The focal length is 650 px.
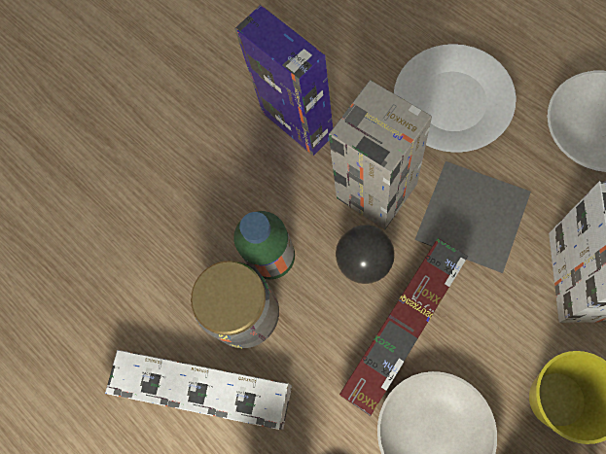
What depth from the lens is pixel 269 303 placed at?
67.8 cm

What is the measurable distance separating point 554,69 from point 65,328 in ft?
2.239

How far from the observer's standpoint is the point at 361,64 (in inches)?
33.13

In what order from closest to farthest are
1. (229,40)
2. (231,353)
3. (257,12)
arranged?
(257,12) → (231,353) → (229,40)

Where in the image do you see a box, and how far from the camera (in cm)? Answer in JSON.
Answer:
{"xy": [287, 78], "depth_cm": 64.9}

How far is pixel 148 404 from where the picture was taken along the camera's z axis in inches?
29.20

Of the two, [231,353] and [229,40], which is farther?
[229,40]

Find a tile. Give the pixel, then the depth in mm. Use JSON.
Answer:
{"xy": [474, 215], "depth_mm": 767}

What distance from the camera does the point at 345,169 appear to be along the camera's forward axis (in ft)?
2.204

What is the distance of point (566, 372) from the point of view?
0.697 meters

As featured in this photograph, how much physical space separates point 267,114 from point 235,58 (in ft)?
0.340

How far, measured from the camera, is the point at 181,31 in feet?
2.889

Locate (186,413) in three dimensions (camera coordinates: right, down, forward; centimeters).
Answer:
(-13.0, 20.8, 73.5)

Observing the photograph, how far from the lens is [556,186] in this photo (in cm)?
77.1

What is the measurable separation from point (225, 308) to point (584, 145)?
1.552ft

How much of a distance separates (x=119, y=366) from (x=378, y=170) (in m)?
0.357

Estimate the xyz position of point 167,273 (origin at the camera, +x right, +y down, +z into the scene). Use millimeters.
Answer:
(-162, 56, 784)

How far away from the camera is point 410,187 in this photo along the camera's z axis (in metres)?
0.755

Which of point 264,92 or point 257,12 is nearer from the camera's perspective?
point 257,12
